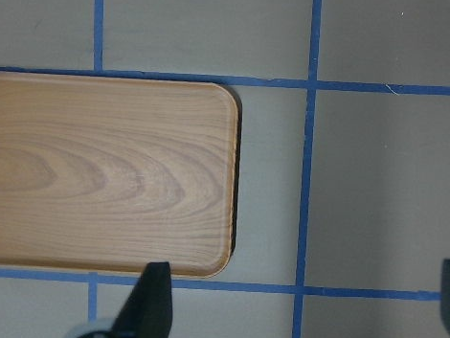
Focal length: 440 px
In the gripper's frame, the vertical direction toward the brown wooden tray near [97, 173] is down.
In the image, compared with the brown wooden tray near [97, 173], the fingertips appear lower.
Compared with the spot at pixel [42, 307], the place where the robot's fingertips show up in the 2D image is higher.
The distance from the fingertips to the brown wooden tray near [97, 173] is 41.0 cm.
